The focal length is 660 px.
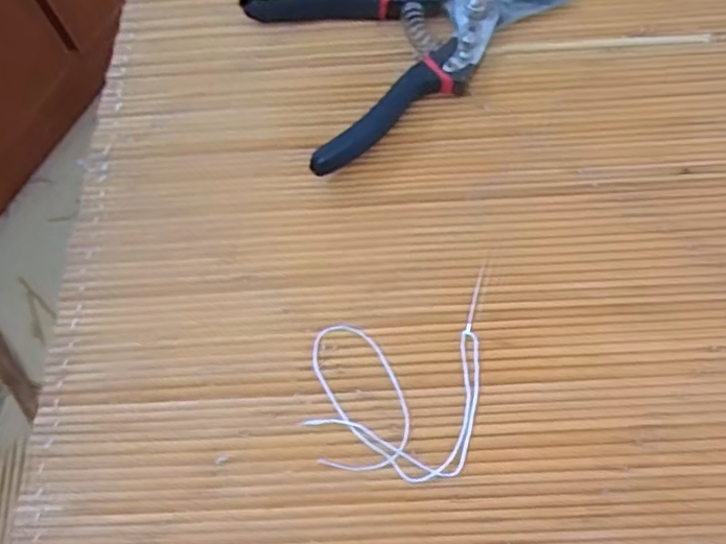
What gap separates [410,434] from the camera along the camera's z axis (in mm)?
299

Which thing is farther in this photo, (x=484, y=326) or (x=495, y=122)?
(x=495, y=122)

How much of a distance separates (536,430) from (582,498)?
0.035 metres

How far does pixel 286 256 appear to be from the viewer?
35.5cm

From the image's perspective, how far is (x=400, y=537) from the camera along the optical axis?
0.921 feet

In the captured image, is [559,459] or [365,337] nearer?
[559,459]

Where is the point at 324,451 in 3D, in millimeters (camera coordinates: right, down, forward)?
(-18, 83, 302)

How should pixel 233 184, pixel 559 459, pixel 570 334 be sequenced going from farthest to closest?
pixel 233 184
pixel 570 334
pixel 559 459

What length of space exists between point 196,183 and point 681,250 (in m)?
0.265

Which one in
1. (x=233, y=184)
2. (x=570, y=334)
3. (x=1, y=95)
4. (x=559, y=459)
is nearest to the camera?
(x=559, y=459)

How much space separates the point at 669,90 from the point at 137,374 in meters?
0.333

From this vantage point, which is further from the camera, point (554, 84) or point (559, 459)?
point (554, 84)

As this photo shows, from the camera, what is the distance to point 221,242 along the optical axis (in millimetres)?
363

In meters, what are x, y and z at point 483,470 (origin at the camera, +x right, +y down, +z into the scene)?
(0.054, 0.089, 0.288)

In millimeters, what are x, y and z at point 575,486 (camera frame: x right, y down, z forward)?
(93, 94, 279)

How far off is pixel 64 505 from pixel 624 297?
282mm

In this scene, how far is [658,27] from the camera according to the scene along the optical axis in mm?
394

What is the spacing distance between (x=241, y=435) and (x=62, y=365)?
0.340 ft

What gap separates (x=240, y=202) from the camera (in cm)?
37.2

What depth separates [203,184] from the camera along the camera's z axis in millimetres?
380

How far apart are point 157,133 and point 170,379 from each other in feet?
0.512

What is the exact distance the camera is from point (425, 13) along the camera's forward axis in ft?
1.342

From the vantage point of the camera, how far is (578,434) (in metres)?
0.291
